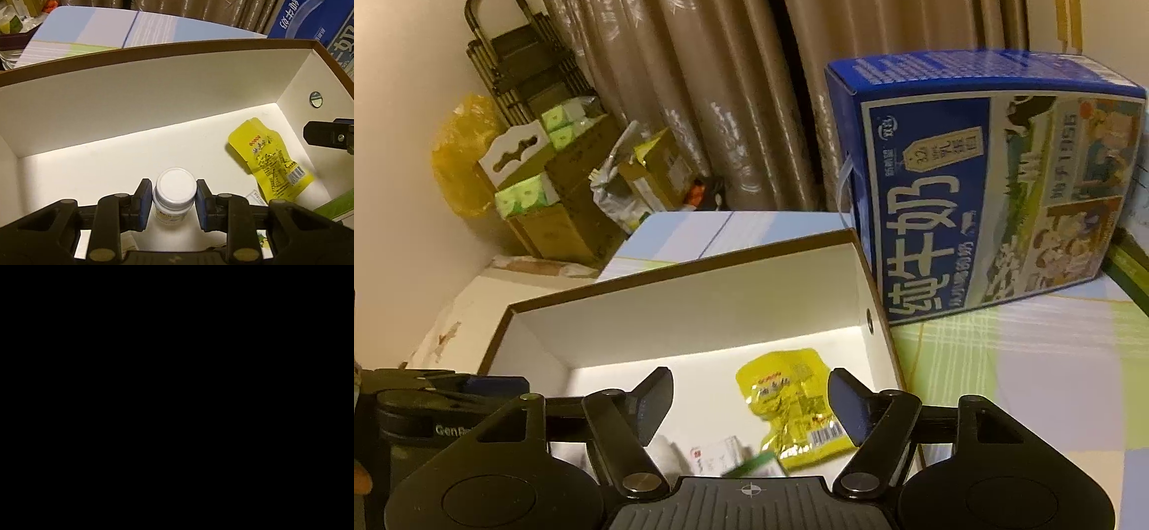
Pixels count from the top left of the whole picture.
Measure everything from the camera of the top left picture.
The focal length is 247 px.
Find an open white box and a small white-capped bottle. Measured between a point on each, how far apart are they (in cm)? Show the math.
Open white box: pixel (121, 99), depth ≈ 21.0 cm
Small white-capped bottle: pixel (175, 195), depth ≈ 12.8 cm
Difference in the image plane ≈ 7.5 cm
Depth difference = 21.0 - 12.8 = 8.2 cm
Straight-line distance = sqrt(difference in the image plane^2 + depth difference^2) = sqrt(7.5^2 + 8.2^2) = 11.1 cm
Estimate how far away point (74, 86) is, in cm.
17.5
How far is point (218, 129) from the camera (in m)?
0.289
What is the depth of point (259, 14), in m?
1.244
